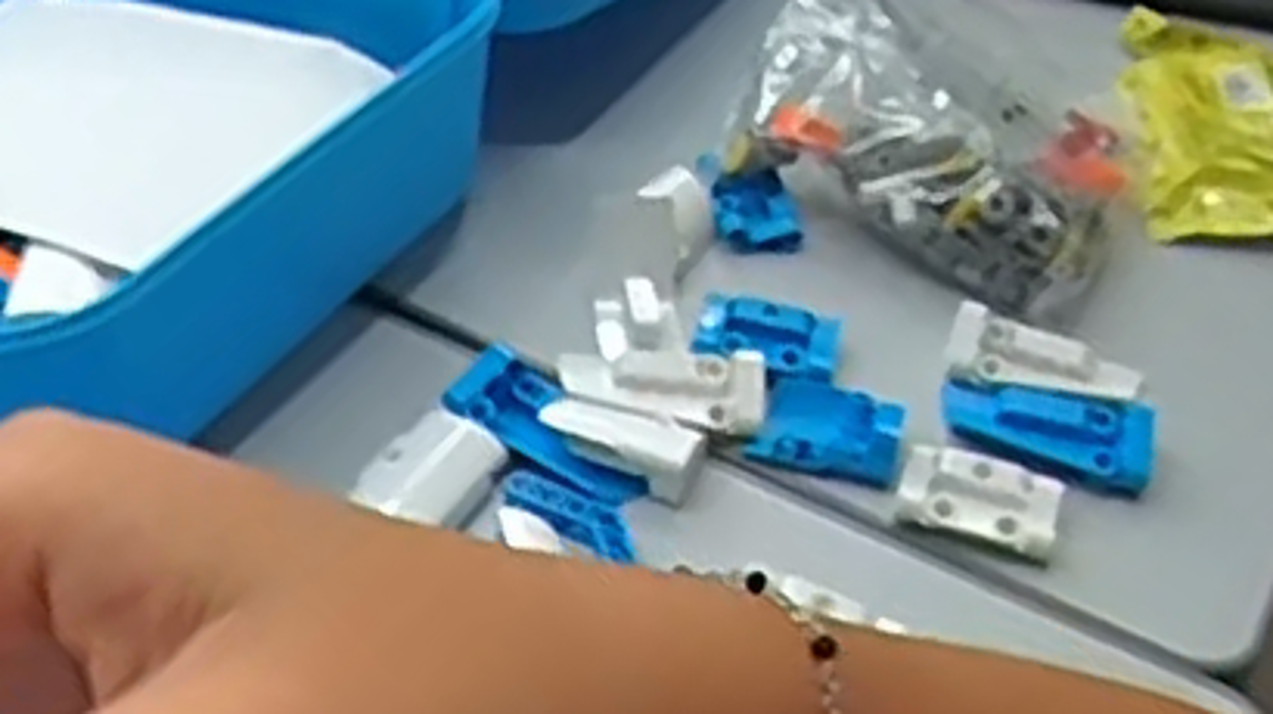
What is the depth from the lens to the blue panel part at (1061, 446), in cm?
60.4
